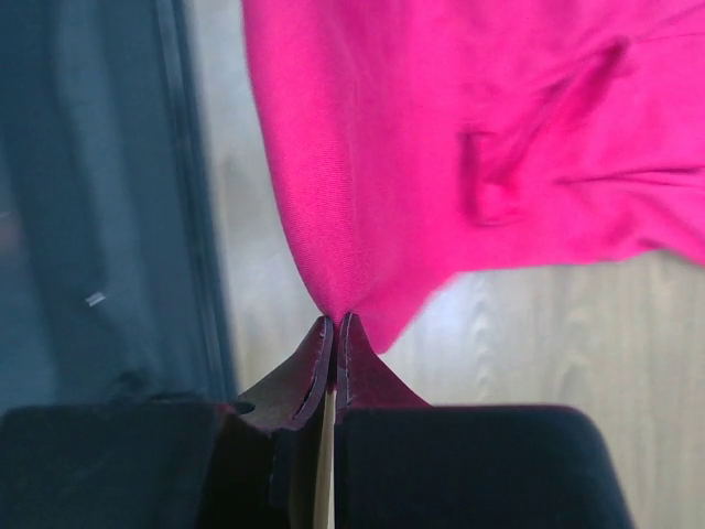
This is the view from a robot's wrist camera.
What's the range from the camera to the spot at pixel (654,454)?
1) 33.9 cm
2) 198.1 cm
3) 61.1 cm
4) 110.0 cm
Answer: 1
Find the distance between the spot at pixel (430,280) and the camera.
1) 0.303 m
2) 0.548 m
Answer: 1
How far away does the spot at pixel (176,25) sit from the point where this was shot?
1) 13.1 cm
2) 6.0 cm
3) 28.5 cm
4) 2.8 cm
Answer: 3
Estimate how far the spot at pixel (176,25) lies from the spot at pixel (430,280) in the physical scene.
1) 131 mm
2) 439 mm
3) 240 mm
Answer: 3
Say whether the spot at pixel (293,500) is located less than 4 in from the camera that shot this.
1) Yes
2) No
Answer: 1
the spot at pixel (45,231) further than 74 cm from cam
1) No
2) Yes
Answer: 1
